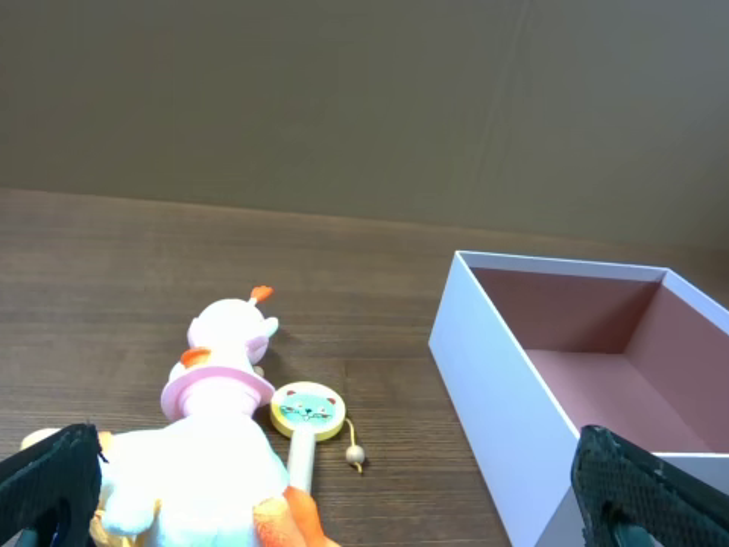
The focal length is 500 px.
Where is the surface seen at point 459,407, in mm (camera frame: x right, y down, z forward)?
(67, 96, 355)

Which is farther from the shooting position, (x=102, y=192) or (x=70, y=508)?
(x=102, y=192)

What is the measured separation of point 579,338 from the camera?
446 mm

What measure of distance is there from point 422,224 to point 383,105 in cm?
16.3

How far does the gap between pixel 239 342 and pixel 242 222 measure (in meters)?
0.287

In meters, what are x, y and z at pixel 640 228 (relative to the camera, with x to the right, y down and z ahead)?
(0.390, -0.063, 0.716)

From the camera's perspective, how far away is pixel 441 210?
656mm

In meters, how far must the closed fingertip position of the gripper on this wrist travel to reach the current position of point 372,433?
0.244

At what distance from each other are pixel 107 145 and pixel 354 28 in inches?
12.16

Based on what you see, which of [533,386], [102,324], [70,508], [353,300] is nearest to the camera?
[70,508]

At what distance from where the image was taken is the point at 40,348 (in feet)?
1.118

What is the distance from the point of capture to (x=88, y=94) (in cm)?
52.1

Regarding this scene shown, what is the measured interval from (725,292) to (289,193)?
0.548 metres

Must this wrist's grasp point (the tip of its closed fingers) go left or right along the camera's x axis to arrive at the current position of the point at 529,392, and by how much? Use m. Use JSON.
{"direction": "right", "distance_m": 0.096}

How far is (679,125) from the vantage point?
64.1 cm

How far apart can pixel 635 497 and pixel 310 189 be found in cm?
56.5

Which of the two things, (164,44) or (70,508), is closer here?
(70,508)

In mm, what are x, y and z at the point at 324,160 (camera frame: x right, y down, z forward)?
(-50, -137, 599)

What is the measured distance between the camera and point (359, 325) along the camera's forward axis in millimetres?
432

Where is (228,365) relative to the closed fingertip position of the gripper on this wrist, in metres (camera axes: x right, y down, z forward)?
(-0.073, 0.020, 0.188)

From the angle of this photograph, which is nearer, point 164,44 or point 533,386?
point 533,386

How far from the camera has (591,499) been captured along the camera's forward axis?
9.1cm

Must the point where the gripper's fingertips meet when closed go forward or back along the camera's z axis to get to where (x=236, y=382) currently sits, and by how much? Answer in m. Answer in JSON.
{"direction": "forward", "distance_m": 0.189}

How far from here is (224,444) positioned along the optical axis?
206 millimetres

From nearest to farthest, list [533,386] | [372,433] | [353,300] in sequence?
1. [533,386]
2. [372,433]
3. [353,300]

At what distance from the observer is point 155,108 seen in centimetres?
53.9

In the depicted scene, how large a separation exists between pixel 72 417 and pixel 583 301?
39.3cm
